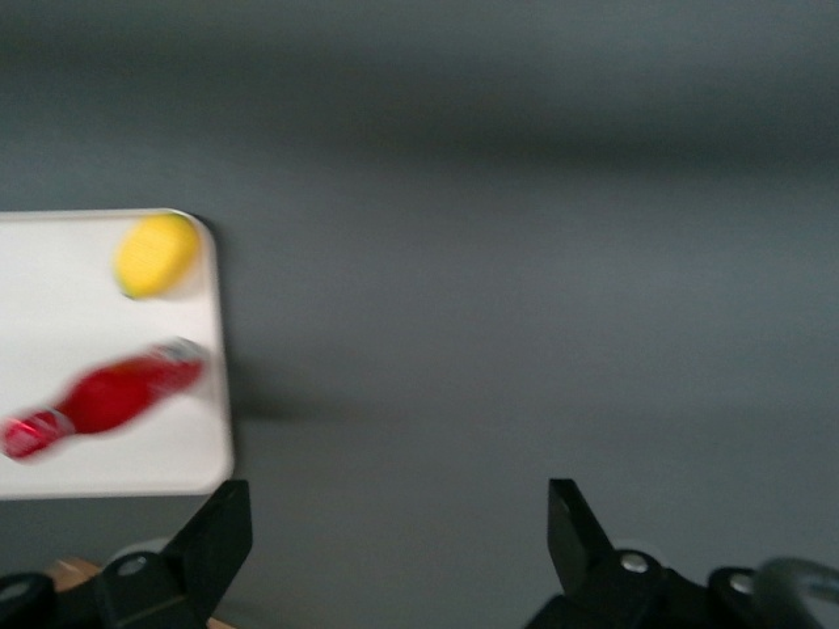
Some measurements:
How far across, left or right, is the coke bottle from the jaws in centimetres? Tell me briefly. Looks like 21.5 cm left.
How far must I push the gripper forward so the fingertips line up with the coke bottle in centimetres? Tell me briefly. 19.6 cm from the fingertips.
